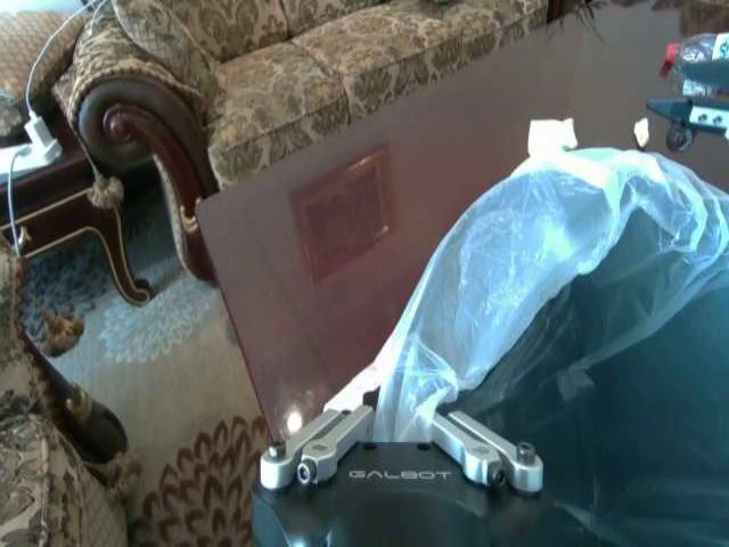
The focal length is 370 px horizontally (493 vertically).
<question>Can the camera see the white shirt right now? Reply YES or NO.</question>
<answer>NO</answer>
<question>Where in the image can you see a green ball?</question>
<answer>I'd need a view that shows the green ball, and this one doesn't.</answer>
<question>What distance is the side table seen at (x=47, y=194) from the camera at?</question>
<answer>approximately 1.18m</answer>
<question>How far is the spot at pixel (x=150, y=162) located from the spot at pixel (x=117, y=293)?</question>
<answer>approximately 0.55m</answer>
